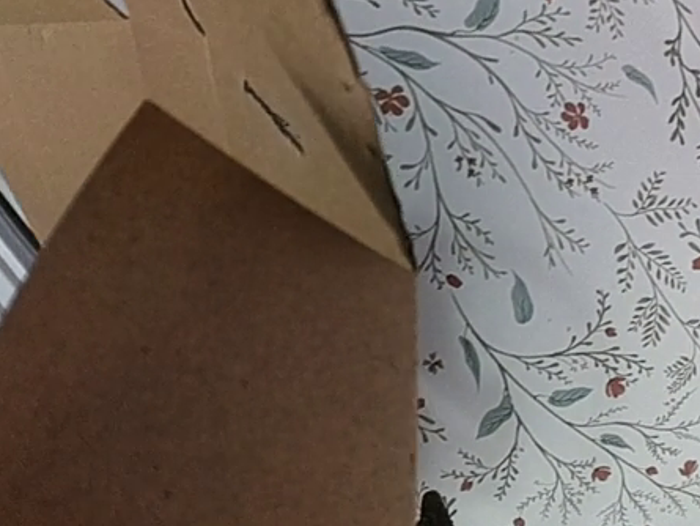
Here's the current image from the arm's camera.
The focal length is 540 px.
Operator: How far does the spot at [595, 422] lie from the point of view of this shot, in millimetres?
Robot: 263mm
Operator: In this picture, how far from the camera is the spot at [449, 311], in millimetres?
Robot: 264mm
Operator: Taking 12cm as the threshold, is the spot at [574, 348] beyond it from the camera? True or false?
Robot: true
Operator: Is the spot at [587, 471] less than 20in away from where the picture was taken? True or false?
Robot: true
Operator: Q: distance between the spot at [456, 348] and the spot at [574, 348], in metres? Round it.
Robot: 0.06m
